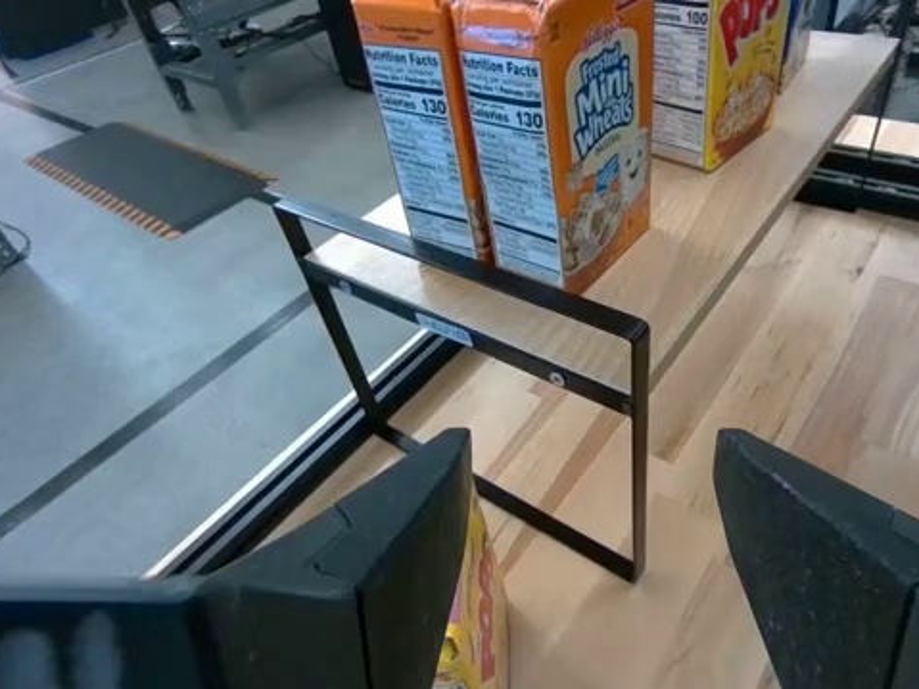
Operator: what move, relative to the hand itself, reaches the yellow cereal box located at 718,35
Use a full sentence.
Robot: To land the fingertips on the yellow cereal box located at 718,35, translate the gripper 72mm right, 96mm up and 233mm forward.
Operator: how far left or right do the fingers have to go to be in line with the orange cereal box located at 555,54
Use a full sentence.
Robot: The side offset from the fingertips to the orange cereal box located at 555,54 works out to 7mm left.
Operator: you need to point at the orange cereal box located at 555,54 - up or down in your camera picture? Use a full sentence.
Robot: In the camera picture, the jaws need to travel toward the orange cereal box located at 555,54 by going up.
Operator: What's the distance from my viewpoint to the orange cereal box located at 555,54? Use a full sentence.
Robot: Along the camera's viewing axis, the orange cereal box located at 555,54 is 208mm out.
